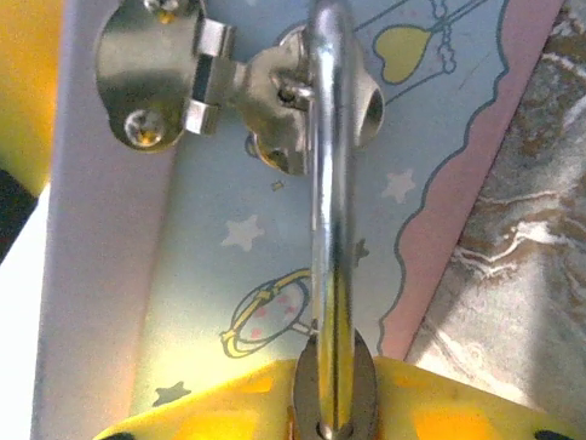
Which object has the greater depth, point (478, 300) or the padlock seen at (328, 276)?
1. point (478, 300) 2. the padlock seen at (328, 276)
1. point (478, 300)
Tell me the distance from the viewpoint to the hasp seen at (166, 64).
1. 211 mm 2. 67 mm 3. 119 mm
2. 67 mm
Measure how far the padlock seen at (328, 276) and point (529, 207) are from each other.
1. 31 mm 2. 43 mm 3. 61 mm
2. 43 mm
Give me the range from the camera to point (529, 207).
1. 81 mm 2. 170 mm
1. 81 mm
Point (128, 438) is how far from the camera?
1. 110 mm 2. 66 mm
2. 66 mm
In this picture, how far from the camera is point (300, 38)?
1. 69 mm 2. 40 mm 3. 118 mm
1. 69 mm
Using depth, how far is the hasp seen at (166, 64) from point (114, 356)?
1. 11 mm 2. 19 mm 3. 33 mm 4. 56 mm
4. 56 mm
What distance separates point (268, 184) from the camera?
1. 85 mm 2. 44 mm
1. 85 mm
